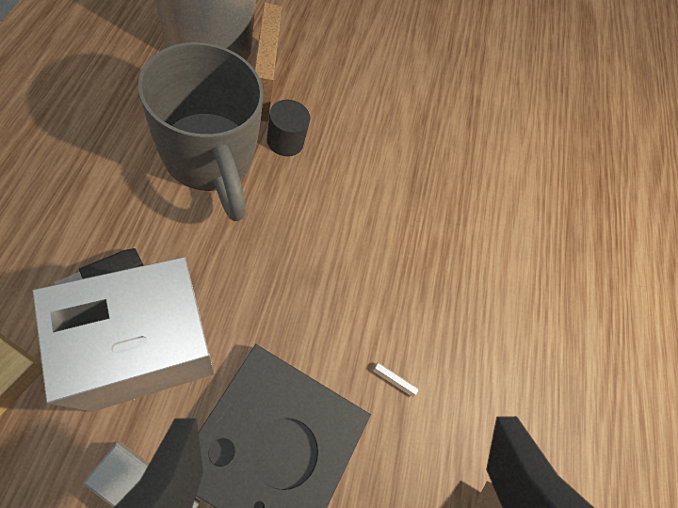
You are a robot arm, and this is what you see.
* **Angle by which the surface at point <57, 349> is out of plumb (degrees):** 90
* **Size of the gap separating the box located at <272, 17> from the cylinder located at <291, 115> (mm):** 6
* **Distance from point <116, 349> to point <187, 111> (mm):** 192
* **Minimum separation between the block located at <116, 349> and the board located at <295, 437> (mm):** 12
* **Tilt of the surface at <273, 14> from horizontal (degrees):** 0
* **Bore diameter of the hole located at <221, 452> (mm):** 14
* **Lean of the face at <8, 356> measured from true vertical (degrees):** 90
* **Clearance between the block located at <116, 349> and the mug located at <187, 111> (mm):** 46
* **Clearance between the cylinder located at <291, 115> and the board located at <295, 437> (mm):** 148
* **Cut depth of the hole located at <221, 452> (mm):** 8
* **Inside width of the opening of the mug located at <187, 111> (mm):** 68
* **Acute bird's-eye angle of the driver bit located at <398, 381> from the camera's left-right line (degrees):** 31
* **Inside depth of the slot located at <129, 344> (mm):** 3
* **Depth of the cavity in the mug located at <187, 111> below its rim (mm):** 61
